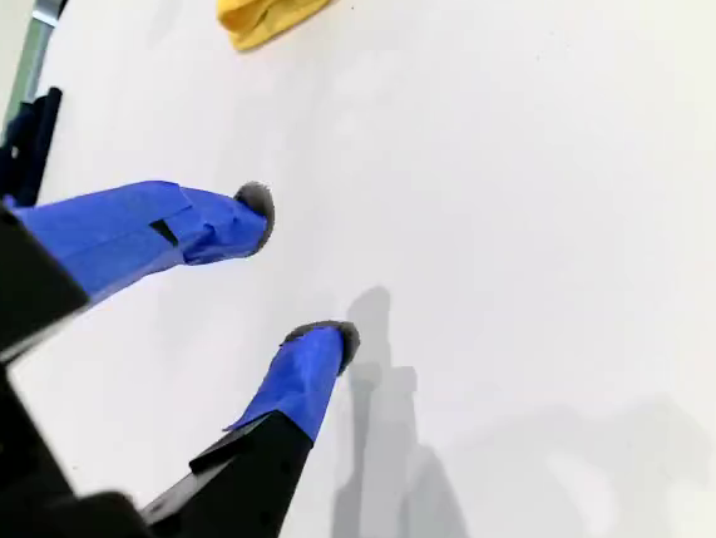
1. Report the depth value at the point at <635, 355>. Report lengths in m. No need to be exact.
0.12 m
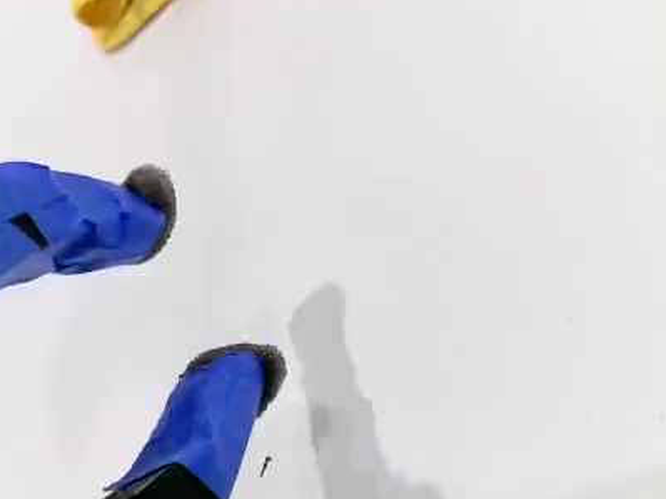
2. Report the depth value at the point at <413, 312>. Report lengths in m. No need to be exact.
0.15 m
